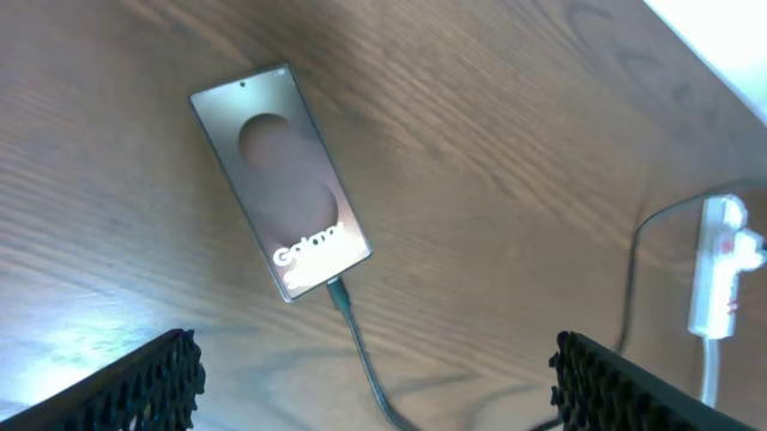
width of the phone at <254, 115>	7.3 cm
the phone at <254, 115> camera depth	27.8 cm
